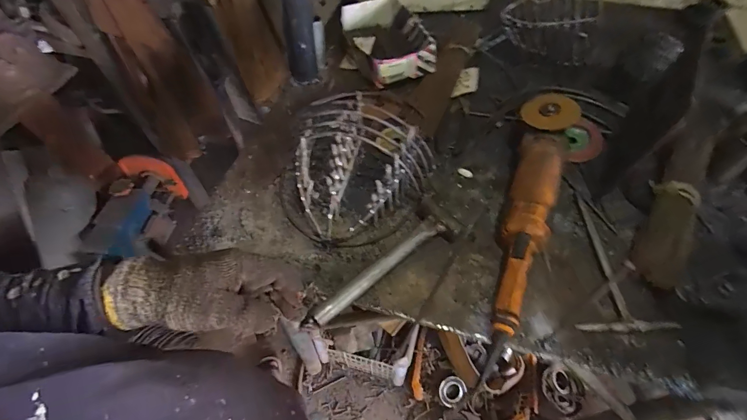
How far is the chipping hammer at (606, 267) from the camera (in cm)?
50.7
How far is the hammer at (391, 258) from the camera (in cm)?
50.8
